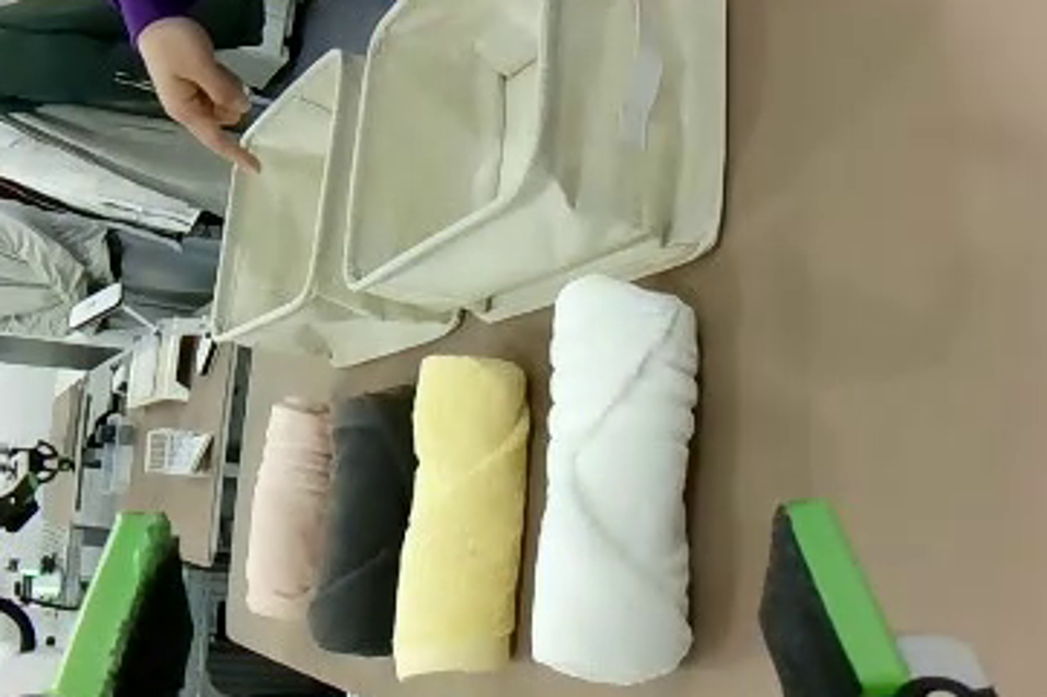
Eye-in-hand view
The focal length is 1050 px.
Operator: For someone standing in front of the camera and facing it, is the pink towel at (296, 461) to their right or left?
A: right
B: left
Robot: A
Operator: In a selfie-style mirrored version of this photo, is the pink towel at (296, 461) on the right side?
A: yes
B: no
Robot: A
